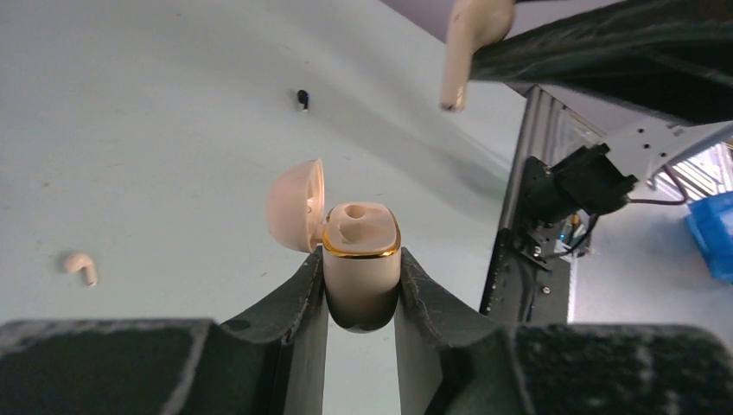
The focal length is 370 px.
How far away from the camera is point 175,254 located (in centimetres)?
35.2

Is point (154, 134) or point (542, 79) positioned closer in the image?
point (542, 79)

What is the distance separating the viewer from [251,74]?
0.487 metres

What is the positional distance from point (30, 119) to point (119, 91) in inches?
3.31

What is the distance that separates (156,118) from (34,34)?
157mm

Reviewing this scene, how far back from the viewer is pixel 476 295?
46.2cm

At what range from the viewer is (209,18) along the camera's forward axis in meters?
0.504

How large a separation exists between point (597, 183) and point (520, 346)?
1.624 feet

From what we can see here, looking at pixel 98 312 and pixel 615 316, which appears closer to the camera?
pixel 98 312

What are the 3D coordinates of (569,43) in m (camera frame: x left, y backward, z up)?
(-0.044, -0.081, 0.036)

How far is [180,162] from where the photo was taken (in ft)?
1.295

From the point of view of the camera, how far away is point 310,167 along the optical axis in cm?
10.5

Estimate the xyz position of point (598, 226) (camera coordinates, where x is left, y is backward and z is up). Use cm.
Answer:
(-38.2, -61.6, -3.0)

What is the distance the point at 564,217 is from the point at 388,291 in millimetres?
510

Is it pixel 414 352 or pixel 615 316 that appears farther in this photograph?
pixel 615 316

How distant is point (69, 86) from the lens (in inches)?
15.28

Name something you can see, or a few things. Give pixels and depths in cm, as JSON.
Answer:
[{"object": "beige charging case", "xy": [361, 272], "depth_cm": 9.8}, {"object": "pale earbud", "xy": [80, 266], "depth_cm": 31.5}]

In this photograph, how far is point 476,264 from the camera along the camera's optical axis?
19.03 inches
